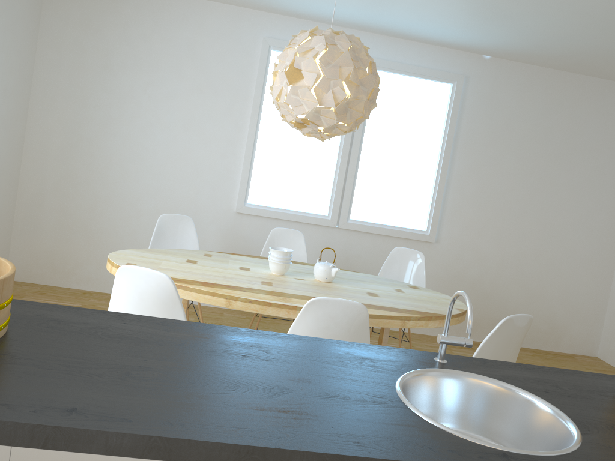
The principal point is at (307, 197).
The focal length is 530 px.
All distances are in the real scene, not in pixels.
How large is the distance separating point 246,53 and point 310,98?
2.11 metres

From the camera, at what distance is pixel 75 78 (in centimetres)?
459

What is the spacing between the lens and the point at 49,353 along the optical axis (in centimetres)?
111

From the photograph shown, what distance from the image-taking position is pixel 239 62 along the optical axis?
15.5 feet

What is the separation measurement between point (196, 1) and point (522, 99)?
313 cm

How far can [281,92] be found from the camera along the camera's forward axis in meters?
2.98

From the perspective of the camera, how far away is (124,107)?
15.3ft

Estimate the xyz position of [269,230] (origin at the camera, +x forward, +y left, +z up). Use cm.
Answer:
(488, 35, -31)

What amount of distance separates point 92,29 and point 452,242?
377 centimetres

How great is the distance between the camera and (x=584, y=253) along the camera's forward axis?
17.2 feet

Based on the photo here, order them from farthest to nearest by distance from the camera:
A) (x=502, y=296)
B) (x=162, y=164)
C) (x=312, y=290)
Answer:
(x=502, y=296) > (x=162, y=164) > (x=312, y=290)

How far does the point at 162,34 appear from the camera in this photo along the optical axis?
464 centimetres

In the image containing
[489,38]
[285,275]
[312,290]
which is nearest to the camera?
[312,290]

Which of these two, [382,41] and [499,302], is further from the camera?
[499,302]

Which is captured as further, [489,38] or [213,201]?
[213,201]

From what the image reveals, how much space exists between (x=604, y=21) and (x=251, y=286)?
9.57 feet

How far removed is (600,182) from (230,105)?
363 cm

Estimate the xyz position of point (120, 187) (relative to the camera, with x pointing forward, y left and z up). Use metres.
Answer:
(4.70, 1.66, 0.08)

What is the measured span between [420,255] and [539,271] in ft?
5.63

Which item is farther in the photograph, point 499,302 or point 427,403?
point 499,302

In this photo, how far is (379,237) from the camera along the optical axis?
197 inches

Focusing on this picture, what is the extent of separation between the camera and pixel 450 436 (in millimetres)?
1037

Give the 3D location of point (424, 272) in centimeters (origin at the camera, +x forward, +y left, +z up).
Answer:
(413, -91, -59)
